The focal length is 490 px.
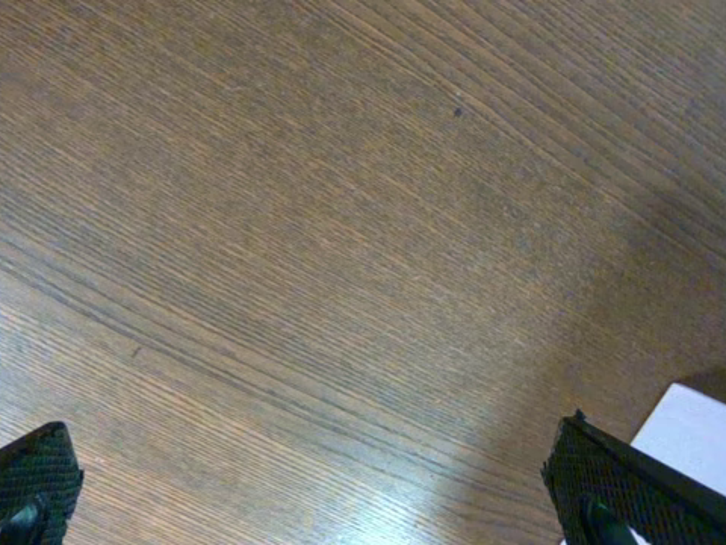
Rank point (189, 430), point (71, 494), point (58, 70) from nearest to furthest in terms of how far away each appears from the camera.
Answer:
point (71, 494), point (58, 70), point (189, 430)

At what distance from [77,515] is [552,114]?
0.944 ft

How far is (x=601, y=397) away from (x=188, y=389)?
202 millimetres

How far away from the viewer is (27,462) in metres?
0.075

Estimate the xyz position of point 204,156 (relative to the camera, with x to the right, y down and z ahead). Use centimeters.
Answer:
(-6.8, -5.0, 20.5)

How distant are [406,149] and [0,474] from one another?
189 mm

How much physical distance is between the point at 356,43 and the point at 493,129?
0.235 feet

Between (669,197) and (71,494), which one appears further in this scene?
(669,197)

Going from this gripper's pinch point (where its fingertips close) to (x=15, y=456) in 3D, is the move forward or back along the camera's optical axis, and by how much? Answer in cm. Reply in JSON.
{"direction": "back", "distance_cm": 2.2}

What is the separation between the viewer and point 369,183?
219mm

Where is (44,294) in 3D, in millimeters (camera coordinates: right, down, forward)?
(-139, 10, 201)

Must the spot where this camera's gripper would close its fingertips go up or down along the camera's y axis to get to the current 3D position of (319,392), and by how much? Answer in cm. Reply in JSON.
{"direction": "down", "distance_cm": 2.2}

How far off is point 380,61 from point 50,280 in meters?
0.172

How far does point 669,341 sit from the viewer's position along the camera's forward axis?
257 millimetres

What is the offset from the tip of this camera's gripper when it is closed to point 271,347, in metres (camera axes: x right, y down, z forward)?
(-0.032, 0.000, 0.128)

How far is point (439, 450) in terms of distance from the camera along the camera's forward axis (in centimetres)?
24.4

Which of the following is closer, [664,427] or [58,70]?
[58,70]

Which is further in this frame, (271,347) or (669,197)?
(669,197)

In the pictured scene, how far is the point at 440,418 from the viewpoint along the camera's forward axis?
0.793ft

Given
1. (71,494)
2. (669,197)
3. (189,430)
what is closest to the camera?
(71,494)

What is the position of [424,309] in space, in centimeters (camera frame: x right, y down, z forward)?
(2.8, 1.7, 23.2)

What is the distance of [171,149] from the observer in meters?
0.202

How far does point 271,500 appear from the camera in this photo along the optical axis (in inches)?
9.18

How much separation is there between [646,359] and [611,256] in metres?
0.057

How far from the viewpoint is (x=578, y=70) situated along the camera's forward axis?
0.751 ft

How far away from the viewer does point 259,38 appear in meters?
0.203

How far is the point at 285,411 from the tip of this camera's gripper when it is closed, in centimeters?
13.9
